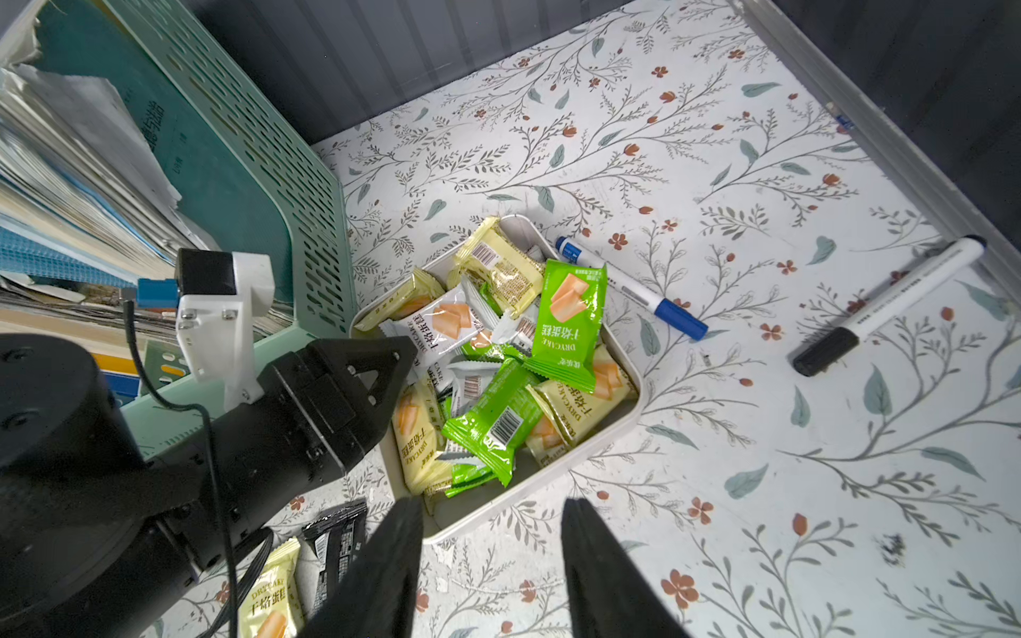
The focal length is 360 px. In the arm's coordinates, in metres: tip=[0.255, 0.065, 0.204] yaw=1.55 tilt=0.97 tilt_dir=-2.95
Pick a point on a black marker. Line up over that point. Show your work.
Black marker: pixel (885, 303)
Where the gripper would land: (575, 514)
Offset right in the picture ≈ 0.221 m
Offset up in the picture ≈ 0.122 m
Picture right, in the arm's axes = (cos(yaw), sin(yaw)) = (cos(1.55), sin(1.55)) = (0.021, 1.000)
Picture up, in the arm's axes = (-sin(yaw), cos(yaw)) = (-1.000, 0.021)
Move = offset right × picture right + offset up × picture up = 0.221 × (0.021, 1.000) + 0.122 × (-1.000, 0.021) = (-0.117, 0.224) m
Goal = tip + move = (0.255, 0.065) + (-0.117, 0.224) = (0.138, 0.289) m
Distance to move = √((-0.117)² + 0.224²) = 0.253 m
Already lined up (within 0.02 m)? 0.253 ≥ 0.02, so no
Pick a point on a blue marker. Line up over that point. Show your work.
Blue marker: pixel (629, 286)
Where the gripper would land: (575, 514)
Offset right in the picture ≈ 0.061 m
Offset up in the picture ≈ 0.159 m
Picture right, in the arm's axes = (cos(yaw), sin(yaw)) = (cos(1.55), sin(1.55)) = (0.021, 1.000)
Picture up, in the arm's axes = (-sin(yaw), cos(yaw)) = (-1.000, 0.021)
Move = offset right × picture right + offset up × picture up = 0.061 × (0.021, 1.000) + 0.159 × (-1.000, 0.021) = (-0.158, 0.064) m
Goal = tip + move = (0.255, 0.065) + (-0.158, 0.064) = (0.097, 0.129) m
Distance to move = √((-0.158)² + 0.064²) = 0.170 m
Already lined up (within 0.02 m)? 0.170 ≥ 0.02, so no
